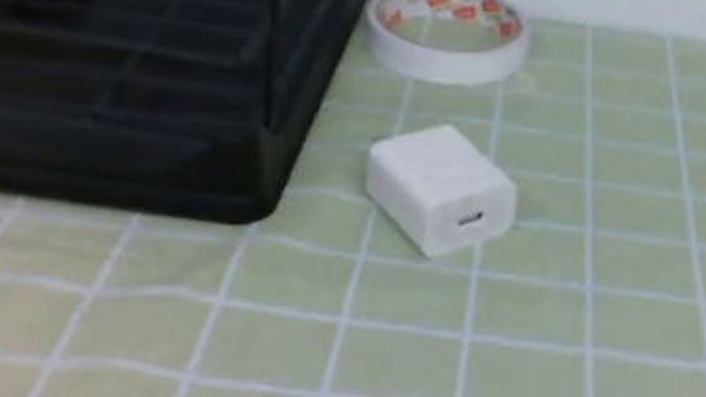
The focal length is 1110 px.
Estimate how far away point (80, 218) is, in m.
0.469
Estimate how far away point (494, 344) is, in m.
0.440
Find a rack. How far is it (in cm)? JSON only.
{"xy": [137, 30], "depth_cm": 57.5}
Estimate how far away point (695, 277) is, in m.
0.495
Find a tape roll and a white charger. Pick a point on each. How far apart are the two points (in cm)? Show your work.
Tape roll: pixel (435, 32), depth ≈ 65.2 cm
White charger: pixel (452, 202), depth ≈ 47.2 cm
Difference across the image ≈ 9.8 cm
Depth difference = 65.2 - 47.2 = 18.0 cm
Straight-line distance = √(difference across the image² + depth difference²) = √(9.8² + 18.0²) = 20.5 cm
